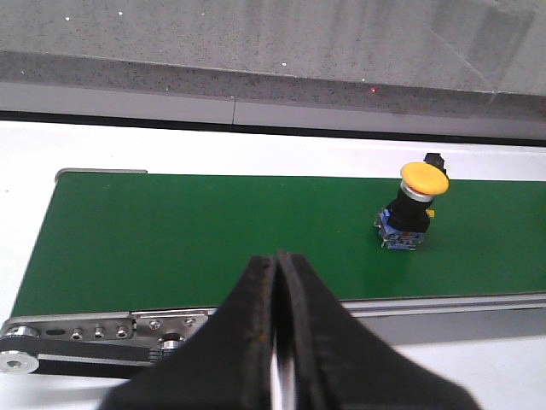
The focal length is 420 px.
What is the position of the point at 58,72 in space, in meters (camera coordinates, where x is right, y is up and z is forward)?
(-0.261, 0.138, 0.511)

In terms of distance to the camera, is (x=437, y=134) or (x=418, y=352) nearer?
(x=418, y=352)

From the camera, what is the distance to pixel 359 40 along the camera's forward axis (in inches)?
27.20

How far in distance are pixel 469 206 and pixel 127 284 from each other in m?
0.341

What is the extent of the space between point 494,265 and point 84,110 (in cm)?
51.3

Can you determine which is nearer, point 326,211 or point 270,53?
point 326,211

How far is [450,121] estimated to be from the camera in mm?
654

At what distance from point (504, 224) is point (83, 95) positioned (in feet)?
1.692

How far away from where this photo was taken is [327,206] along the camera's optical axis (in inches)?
16.00

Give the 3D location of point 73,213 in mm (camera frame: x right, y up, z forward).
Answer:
(-167, -23, 351)

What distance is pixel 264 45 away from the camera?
0.613 m

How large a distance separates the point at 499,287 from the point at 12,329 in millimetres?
369

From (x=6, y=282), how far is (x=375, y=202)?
1.140ft

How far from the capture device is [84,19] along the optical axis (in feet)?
1.911

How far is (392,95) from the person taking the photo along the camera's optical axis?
59.0 cm

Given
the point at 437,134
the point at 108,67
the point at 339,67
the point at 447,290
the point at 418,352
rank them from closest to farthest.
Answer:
the point at 447,290
the point at 418,352
the point at 108,67
the point at 339,67
the point at 437,134

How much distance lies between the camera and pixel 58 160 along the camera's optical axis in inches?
19.69

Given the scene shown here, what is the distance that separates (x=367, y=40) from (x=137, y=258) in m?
0.542

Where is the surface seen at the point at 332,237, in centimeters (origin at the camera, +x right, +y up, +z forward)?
(5.3, -4.6, 37.5)

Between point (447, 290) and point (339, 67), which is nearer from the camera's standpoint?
point (447, 290)

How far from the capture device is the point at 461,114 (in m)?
0.629

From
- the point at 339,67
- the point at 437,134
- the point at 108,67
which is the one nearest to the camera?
the point at 108,67

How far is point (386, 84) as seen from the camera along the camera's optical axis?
1.898ft
